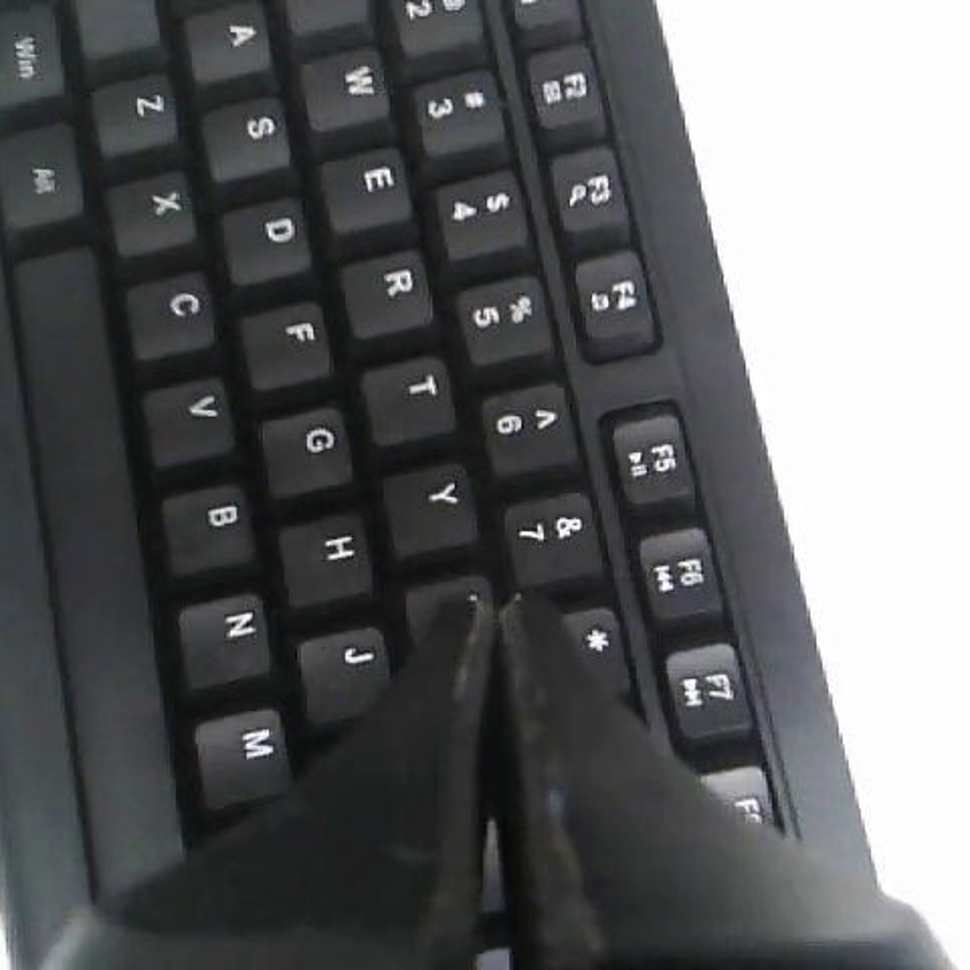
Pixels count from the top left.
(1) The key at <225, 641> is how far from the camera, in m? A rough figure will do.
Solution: Its depth is about 0.16 m.
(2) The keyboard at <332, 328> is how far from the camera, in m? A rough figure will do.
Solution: Its depth is about 0.17 m.
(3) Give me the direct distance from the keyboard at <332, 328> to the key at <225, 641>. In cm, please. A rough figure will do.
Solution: Roughly 6 cm in a straight line.
